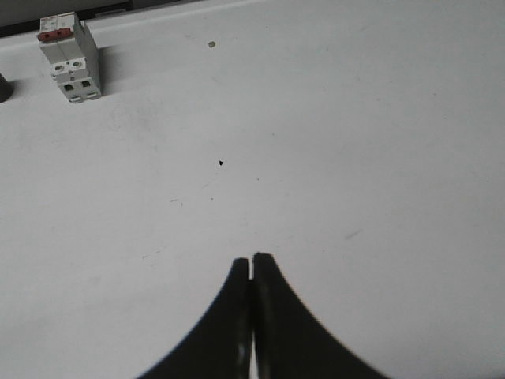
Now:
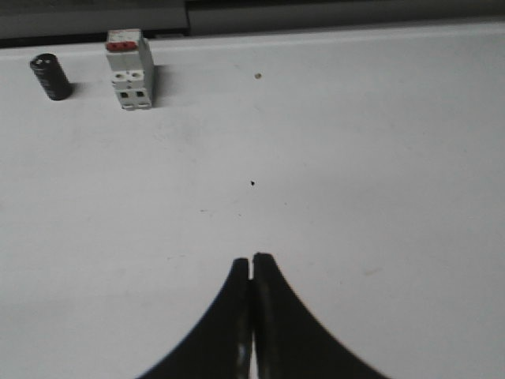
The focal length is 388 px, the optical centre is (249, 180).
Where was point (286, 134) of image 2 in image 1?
[249, 104]
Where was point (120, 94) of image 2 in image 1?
[64, 87]
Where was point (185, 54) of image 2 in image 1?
[130, 30]
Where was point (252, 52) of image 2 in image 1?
[201, 18]
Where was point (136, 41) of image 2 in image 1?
[71, 26]
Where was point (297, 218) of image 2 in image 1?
[271, 192]
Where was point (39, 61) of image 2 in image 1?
out of view
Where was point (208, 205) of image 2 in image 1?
[178, 193]
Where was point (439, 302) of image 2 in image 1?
[425, 256]
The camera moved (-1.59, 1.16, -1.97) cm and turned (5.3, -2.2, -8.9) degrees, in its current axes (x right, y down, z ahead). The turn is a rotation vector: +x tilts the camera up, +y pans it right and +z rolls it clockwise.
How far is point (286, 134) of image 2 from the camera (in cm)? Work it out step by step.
In image 1: (249, 104)
Lens distortion: small
Corrected for the turn = (249, 104) rotated by (-5.3, 2.2, 8.9) degrees = (273, 143)
Shift in x = 273 - 286 = -13 px
Pixels from centre = 273 - 249 = 24 px
Depth = (focal length · move right - pixels from centre · move ahead) / shift = (388 · (-1.59) - 24 · (-1.97)) / (-13) = (-616.92 - (-47.28)) / (-13) = -569.64 / (-13) = 43.8 cm
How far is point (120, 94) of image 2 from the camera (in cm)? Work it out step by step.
In image 1: (64, 87)
Lens distortion: small
Corrected for the turn = (64, 87) rotated by (-5.3, 2.2, 8.9) degrees = (99, 100)
Shift in x = 99 - 120 = -21 px
Pixels from centre = 99 - 249 = -150 px
Depth = (focal length · move right - pixels from centre · move ahead) / shift = (388 · (-1.59) - (-150) · (-1.97)) / (-21) = (-616.92 - 295.5) / (-21) = -912.42 / (-21) = 43.4 cm
